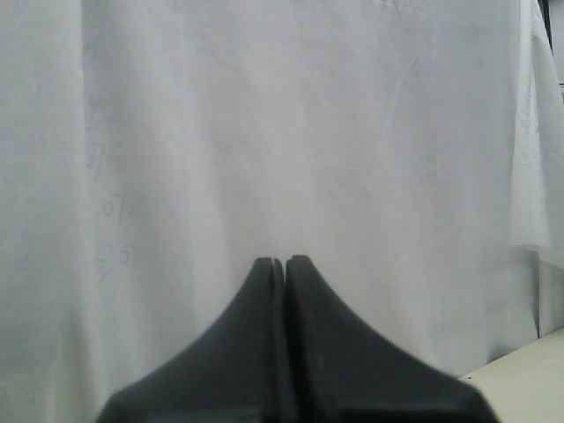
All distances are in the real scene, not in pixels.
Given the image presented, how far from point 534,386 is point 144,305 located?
760 millimetres

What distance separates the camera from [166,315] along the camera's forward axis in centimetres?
66.0

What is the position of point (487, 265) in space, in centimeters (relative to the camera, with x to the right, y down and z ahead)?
(46.8, 16.7, 98.7)

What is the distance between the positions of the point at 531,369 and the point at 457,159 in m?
0.466

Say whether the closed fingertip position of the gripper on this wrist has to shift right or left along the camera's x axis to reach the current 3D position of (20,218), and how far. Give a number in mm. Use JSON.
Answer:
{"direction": "left", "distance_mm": 328}

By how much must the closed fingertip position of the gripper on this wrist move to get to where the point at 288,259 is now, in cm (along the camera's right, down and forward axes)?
(1.3, 8.6, 63.2)

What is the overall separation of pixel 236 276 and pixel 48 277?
273mm

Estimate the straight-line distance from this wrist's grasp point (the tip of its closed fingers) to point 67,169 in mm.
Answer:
541

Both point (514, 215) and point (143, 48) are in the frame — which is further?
point (514, 215)

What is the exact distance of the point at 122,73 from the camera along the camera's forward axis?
2.058ft

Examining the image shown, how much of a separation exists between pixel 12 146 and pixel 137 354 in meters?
0.334

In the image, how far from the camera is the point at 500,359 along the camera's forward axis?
97.9cm

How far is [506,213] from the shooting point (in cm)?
101.2

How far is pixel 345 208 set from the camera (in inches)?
31.98

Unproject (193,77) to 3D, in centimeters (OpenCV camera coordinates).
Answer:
(-13.6, -17.8, 68.0)

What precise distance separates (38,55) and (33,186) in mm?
167

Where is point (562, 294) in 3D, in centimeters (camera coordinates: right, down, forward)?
(70.8, 25.8, 109.8)

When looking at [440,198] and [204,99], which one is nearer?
[204,99]

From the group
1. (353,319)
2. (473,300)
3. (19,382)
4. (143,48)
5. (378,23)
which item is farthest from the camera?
(473,300)

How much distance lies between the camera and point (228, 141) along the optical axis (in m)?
0.708

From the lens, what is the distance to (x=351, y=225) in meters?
0.819

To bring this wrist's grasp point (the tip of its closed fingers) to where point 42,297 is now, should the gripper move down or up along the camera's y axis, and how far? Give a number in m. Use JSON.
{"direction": "down", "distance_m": 0.104}

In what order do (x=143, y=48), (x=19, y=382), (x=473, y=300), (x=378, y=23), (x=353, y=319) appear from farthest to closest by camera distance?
(x=473, y=300) > (x=378, y=23) > (x=143, y=48) > (x=19, y=382) > (x=353, y=319)

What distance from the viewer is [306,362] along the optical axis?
2.61 inches

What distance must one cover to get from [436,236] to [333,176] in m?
0.285

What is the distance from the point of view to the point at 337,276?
80.7 cm
